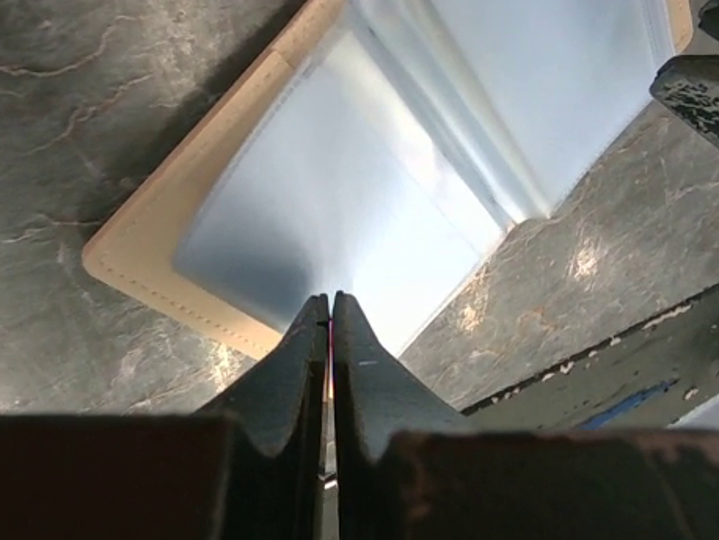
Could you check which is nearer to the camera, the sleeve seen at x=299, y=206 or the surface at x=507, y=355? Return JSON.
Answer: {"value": "sleeve seen at x=299, y=206"}
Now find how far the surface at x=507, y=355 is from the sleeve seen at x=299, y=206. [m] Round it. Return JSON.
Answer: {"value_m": 0.14}
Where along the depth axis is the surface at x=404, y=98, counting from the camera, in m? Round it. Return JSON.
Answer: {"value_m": 0.14}
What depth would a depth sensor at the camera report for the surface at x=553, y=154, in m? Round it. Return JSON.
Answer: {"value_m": 0.17}
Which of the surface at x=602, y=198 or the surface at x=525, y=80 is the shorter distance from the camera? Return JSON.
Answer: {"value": "surface at x=525, y=80"}
